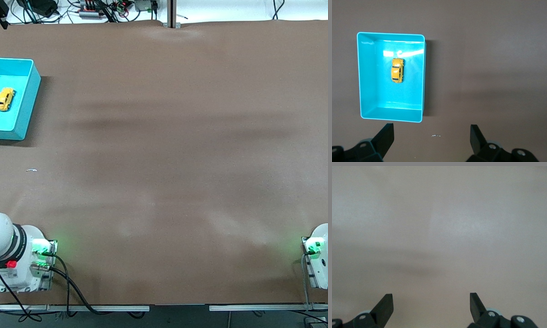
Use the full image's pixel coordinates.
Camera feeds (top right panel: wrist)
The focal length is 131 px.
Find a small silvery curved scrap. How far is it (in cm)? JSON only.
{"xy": [435, 135], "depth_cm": 61.2}
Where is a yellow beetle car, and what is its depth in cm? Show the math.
Position in the image: (397, 70)
Opposite edges: (396, 82), (397, 58)
Apparent size = √((397 - 396)² + (82 - 58)²) = 24 px
Physical size ≈ 10.2 cm
Distance from the camera = focal length · physical size / apparent size = 131 · 10.2 / 24 = 55.7 cm
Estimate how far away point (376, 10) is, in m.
0.533
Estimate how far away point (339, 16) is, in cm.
54.1
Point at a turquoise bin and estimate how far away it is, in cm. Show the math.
Position in the image: (366, 101)
Opposite edges: (358, 76), (424, 78)
Apparent size = √((424 - 358)² + (78 - 76)²) = 66 px
Physical size ≈ 24.4 cm
Distance from the camera = focal length · physical size / apparent size = 131 · 24.4 / 66 = 48.4 cm
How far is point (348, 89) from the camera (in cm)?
59.0
